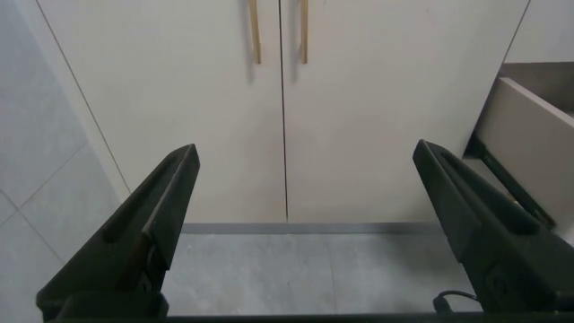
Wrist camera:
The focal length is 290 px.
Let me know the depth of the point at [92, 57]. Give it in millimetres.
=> I'd estimate 529mm.
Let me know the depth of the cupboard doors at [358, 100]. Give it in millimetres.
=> I'd estimate 575mm.
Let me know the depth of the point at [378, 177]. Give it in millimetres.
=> I'd estimate 697mm.
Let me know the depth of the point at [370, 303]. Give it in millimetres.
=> I'd estimate 730mm.
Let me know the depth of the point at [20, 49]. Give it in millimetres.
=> I'd estimate 488mm.
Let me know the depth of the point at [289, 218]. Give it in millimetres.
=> I'd estimate 794mm.
